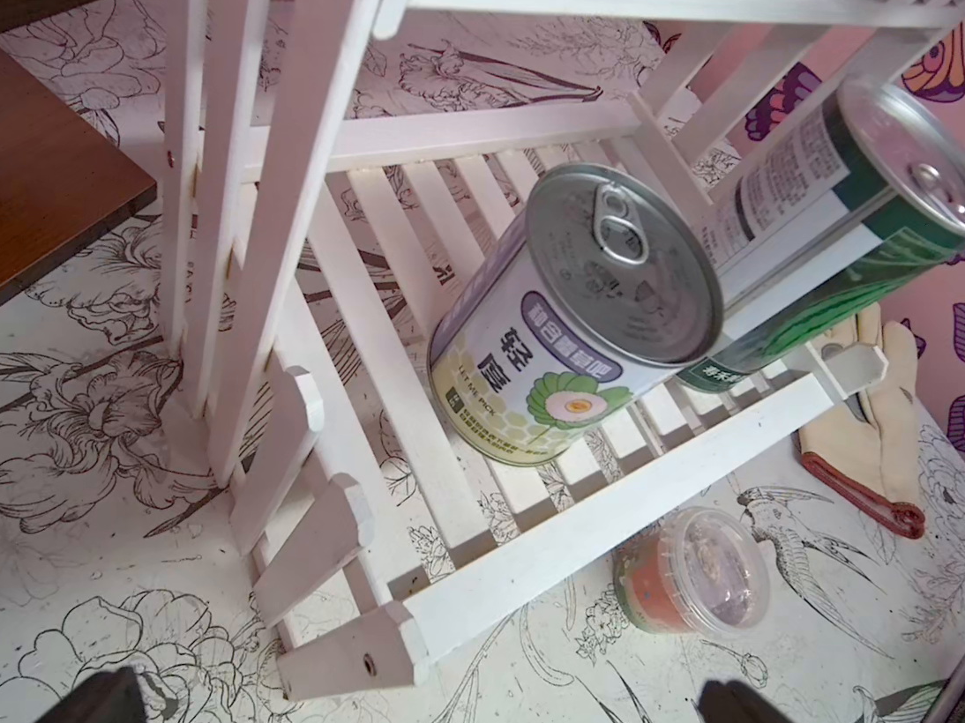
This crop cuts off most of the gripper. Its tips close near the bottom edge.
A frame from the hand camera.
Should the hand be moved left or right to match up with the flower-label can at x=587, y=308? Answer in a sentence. The lateral correction needed for the flower-label can at x=587, y=308 is to the right.
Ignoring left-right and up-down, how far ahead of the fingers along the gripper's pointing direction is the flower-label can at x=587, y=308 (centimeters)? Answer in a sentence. The forward offset of the flower-label can at x=587, y=308 from the gripper's fingertips along the approach axis is 10.3cm.
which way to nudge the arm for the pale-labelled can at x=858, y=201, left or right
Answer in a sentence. For alignment with the pale-labelled can at x=858, y=201, the direction of travel is right.
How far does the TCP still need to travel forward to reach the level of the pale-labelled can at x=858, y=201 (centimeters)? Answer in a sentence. Counting only the direction the gripper points, the pale-labelled can at x=858, y=201 is ahead of the jaw tips by 15.0cm.
